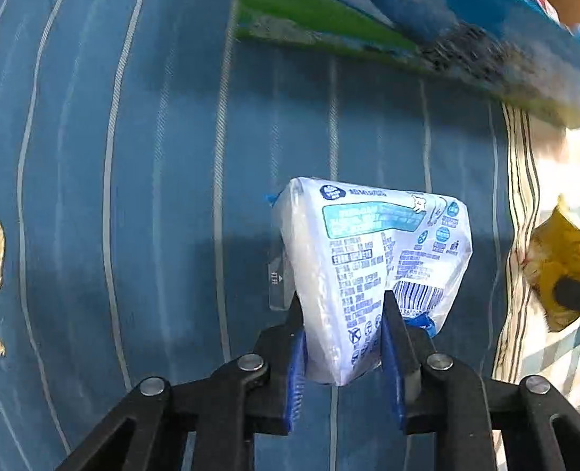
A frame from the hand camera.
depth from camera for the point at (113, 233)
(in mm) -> around 160mm
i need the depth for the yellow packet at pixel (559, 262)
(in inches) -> around 5.0in
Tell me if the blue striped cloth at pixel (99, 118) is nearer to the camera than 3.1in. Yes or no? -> no
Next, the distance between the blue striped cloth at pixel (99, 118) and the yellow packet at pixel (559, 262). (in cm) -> around 26.3cm
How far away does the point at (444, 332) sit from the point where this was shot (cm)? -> around 20.8cm
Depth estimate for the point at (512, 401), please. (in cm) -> around 5.8cm
